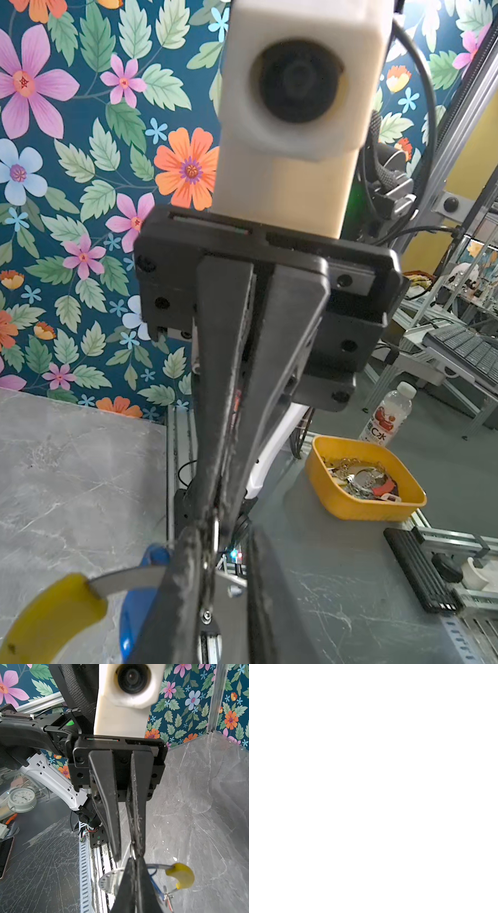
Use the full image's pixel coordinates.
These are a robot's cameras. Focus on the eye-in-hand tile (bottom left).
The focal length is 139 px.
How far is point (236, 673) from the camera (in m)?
0.620
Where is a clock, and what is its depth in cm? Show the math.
Location: (21, 798)
Opposite edges: (20, 788), (23, 812)
Apparent span = sqrt((23 - 20)^2 + (812 - 788)^2) = 24 px
Actual span ≈ 11.8 cm
Depth = focal length * actual span / apparent span = 139 * 11.8 / 24 = 68.3 cm
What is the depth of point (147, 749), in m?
0.136
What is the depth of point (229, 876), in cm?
39.0
